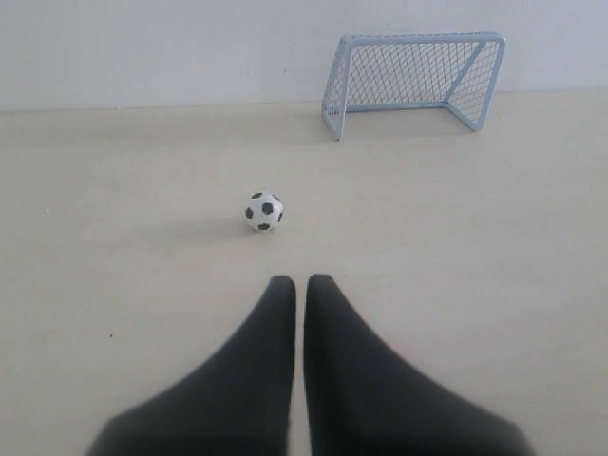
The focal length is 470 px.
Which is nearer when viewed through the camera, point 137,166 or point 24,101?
point 137,166

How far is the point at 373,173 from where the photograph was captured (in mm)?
536

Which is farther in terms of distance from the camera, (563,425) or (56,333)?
(56,333)

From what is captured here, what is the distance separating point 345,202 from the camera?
483 mm

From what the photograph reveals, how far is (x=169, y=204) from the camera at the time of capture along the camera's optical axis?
476 mm

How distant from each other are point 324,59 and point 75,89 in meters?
0.346

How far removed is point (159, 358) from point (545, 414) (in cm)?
25.3

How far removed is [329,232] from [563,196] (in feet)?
0.853

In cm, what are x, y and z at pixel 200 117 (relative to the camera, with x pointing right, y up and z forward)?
(-14.1, 12.4, 65.0)

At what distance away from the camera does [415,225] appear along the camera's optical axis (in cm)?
45.2

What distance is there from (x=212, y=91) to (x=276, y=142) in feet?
0.493

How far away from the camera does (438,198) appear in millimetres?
494

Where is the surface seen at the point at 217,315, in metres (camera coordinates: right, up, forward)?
(-0.065, -0.083, 0.358)

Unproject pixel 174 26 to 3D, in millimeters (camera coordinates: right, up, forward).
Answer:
(-167, 236, 614)

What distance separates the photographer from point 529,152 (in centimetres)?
58.8

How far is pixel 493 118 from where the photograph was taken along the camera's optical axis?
67.5 cm

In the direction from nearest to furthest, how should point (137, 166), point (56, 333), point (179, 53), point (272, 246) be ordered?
point (56, 333)
point (272, 246)
point (137, 166)
point (179, 53)

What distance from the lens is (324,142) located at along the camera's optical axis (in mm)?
598

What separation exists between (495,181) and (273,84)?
1.109 ft

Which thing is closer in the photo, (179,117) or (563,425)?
(563,425)

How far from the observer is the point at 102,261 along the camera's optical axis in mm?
406

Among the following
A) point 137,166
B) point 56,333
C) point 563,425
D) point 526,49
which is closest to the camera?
point 563,425

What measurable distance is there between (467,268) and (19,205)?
1.417ft
